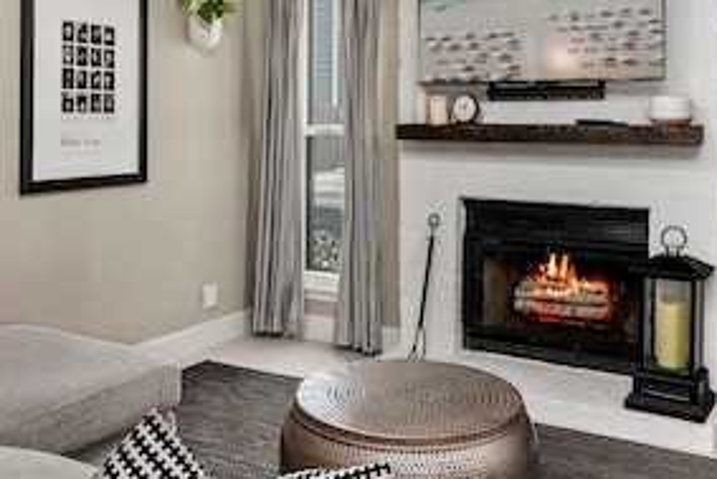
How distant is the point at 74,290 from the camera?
4189 mm

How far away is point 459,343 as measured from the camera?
15.0 ft

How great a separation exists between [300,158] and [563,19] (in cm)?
177

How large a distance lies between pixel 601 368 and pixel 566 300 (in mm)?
364

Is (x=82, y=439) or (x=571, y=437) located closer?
(x=82, y=439)

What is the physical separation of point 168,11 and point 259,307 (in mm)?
1813

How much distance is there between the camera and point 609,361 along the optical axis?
4219mm

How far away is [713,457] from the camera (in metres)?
3.48

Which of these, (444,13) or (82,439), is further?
(444,13)

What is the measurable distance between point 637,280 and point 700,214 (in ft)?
1.46

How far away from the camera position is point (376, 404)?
2.72m

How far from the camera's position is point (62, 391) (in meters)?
2.83

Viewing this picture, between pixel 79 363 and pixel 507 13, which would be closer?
pixel 79 363

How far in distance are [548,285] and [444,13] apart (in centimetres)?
149

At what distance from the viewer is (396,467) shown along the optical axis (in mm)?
2424

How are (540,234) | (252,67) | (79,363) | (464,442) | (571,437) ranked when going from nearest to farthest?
(464,442), (79,363), (571,437), (540,234), (252,67)

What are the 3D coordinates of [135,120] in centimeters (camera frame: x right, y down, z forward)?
(-116, -62, 438)

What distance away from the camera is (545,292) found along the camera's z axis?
4.44 meters

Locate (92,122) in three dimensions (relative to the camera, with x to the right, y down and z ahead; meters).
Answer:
(-1.31, -0.58, 4.15)

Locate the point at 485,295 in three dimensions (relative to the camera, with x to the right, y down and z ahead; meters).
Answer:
(0.66, 0.28, 4.56)

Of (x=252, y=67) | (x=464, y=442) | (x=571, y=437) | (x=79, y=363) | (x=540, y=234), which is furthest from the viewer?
(x=252, y=67)

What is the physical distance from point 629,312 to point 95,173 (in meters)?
2.70

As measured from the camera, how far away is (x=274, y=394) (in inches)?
165
